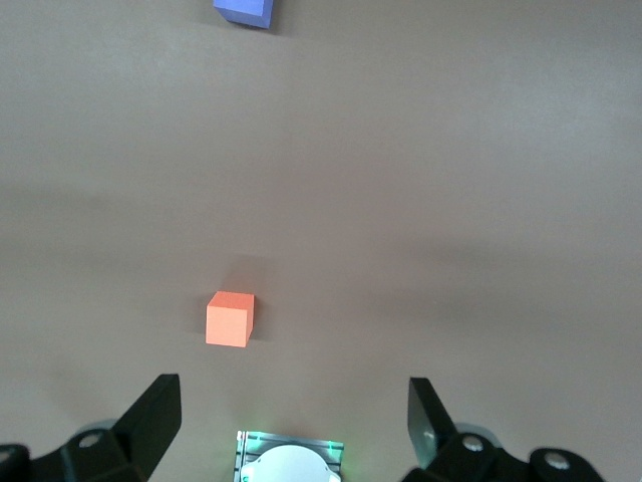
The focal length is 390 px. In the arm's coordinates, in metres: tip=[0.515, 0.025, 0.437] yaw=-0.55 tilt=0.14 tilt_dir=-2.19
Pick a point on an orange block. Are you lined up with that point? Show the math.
Orange block: at (231, 310)
Spot straight below the gripper: (316, 207)
Gap right in the image: about -0.126 m
Gap up in the image: about -0.142 m
Image right, in the arm's axes = (cos(yaw), sin(yaw)) = (cos(-0.55), sin(-0.55)) = (0.853, -0.523)
Image up, in the arm's axes = (-sin(yaw), cos(yaw)) = (0.523, 0.853)
Move = gap right * image right + gap up * image up = -0.126 * (0.853, -0.523) + (-0.142) * (0.523, 0.853) = (-0.182, -0.055) m
Goal = tip + move = (0.515, 0.025) + (-0.182, -0.055) = (0.333, -0.030) m
Length of the move = sqrt((-0.182)^2 + (-0.055)^2) = 0.190 m
Lined up (within 0.02 m)? 0.190 >= 0.02, so no
